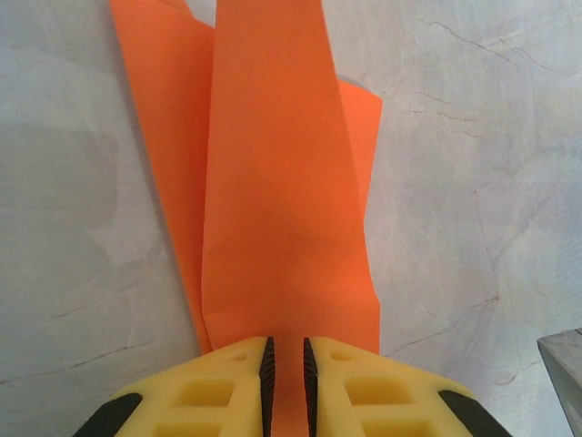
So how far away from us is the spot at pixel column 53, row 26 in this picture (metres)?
0.068 m.
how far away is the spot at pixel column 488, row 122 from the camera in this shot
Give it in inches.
6.1 in.
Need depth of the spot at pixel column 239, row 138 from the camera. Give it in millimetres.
82 mm.
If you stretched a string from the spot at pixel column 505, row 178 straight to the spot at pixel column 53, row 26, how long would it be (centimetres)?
18.0 cm.
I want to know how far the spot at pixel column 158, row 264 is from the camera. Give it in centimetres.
8.3 cm.
